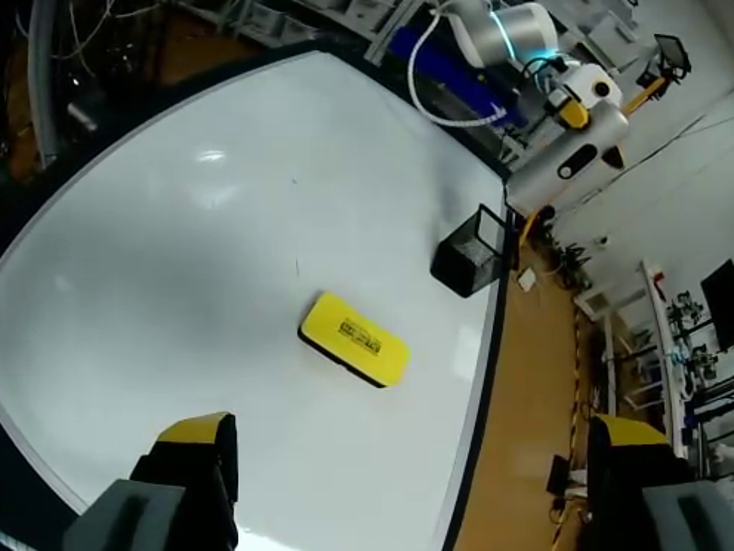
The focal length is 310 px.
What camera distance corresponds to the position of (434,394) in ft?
1.094

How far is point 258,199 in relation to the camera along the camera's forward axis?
1.156 feet

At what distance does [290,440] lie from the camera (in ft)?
0.806

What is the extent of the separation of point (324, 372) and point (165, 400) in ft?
0.519

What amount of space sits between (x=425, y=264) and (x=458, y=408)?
198mm

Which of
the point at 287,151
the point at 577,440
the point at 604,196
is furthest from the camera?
the point at 604,196

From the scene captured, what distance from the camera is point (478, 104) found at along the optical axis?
156.1 cm

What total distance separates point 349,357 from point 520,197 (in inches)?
10.61

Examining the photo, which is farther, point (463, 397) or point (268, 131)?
point (268, 131)

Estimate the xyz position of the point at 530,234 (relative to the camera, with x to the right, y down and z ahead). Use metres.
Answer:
(1.352, -0.353, 2.333)

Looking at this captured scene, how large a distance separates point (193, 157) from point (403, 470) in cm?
43.5

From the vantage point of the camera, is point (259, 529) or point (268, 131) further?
point (268, 131)

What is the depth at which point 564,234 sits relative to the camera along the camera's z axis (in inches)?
95.28

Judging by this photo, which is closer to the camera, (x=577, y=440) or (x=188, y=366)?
(x=188, y=366)

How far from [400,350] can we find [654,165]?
9.050ft

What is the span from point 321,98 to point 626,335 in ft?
12.770

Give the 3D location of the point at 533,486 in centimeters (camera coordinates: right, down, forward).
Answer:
(83.4, 112.1, 119.0)

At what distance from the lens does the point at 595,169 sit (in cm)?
189.7

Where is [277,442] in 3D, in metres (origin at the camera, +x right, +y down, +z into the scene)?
(-0.084, 0.144, 0.240)

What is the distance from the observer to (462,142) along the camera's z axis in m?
0.693

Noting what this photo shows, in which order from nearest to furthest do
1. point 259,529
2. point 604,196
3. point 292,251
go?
point 259,529
point 292,251
point 604,196

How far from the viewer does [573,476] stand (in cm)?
127.0

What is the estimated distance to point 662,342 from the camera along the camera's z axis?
4.007 feet
